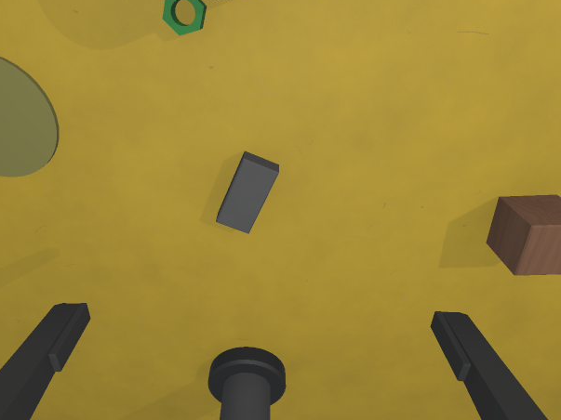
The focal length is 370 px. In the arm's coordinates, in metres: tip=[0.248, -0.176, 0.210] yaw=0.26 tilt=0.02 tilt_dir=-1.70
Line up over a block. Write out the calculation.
Block: pixel (247, 192)
Where the gripper would land: (267, 115)
Error right in the picture ≈ -0.014 m
Error up in the picture ≈ -0.060 m
Picture right, in the arm's axes = (cos(yaw), sin(yaw)) = (cos(0.26), sin(0.26)) = (0.966, 0.257)
Picture up, in the arm's axes = (-sin(yaw), cos(yaw)) = (-0.257, 0.966)
Move = error right × picture right + error up × picture up = -0.014 × (0.966, 0.257) + (-0.060) × (-0.257, 0.966) = (0.002, -0.062) m
Target = tip + move = (0.248, -0.176) + (0.002, -0.062) = (0.250, -0.238) m
Distance to move = √(0.002² + (-0.062)²) = 0.062 m
Already lined up (within 0.02 m)? 0.062 ≥ 0.02, so no
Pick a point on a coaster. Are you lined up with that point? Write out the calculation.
Coaster: pixel (6, 118)
Where the gripper would land: (267, 115)
Error right in the picture ≈ -0.207 m
Error up in the picture ≈ -0.008 m
Picture right, in the arm's axes = (cos(yaw), sin(yaw)) = (cos(0.26), sin(0.26)) = (0.966, 0.257)
Picture up, in the arm's axes = (-sin(yaw), cos(yaw)) = (-0.257, 0.966)
Move = error right × picture right + error up × picture up = -0.207 × (0.966, 0.257) + (-0.008) × (-0.257, 0.966) = (-0.198, -0.061) m
Target = tip + move = (0.248, -0.176) + (-0.198, -0.061) = (0.050, -0.237) m
Distance to move = √((-0.198)² + (-0.061)²) = 0.207 m
Lined up (within 0.02 m)? 0.207 ≥ 0.02, so no
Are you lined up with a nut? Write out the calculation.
Nut: pixel (173, 18)
Where the gripper would land: (267, 115)
Error right in the picture ≈ -0.066 m
Error up in the picture ≈ 0.068 m
Picture right, in the arm's axes = (cos(yaw), sin(yaw)) = (cos(0.26), sin(0.26)) = (0.966, 0.257)
Picture up, in the arm's axes = (-sin(yaw), cos(yaw)) = (-0.257, 0.966)
Move = error right × picture right + error up × picture up = -0.066 × (0.966, 0.257) + 0.068 × (-0.257, 0.966) = (-0.081, 0.049) m
Target = tip + move = (0.248, -0.176) + (-0.081, 0.049) = (0.167, -0.127) m
Distance to move = √((-0.081)² + 0.049²) = 0.095 m
Lined up (within 0.02 m)? 0.095 ≥ 0.02, so no
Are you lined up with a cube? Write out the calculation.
Cube: pixel (527, 234)
Where the gripper would land: (267, 115)
Error right in the picture ≈ 0.204 m
Error up in the picture ≈ -0.075 m
Picture right, in the arm's axes = (cos(yaw), sin(yaw)) = (cos(0.26), sin(0.26)) = (0.966, 0.257)
Picture up, in the arm's axes = (-sin(yaw), cos(yaw)) = (-0.257, 0.966)
Move = error right × picture right + error up × picture up = 0.204 × (0.966, 0.257) + (-0.075) × (-0.257, 0.966) = (0.216, -0.020) m
Target = tip + move = (0.248, -0.176) + (0.216, -0.020) = (0.464, -0.196) m
Distance to move = √(0.216² + (-0.020)²) = 0.217 m
Lined up (within 0.02 m)? 0.217 ≥ 0.02, so no
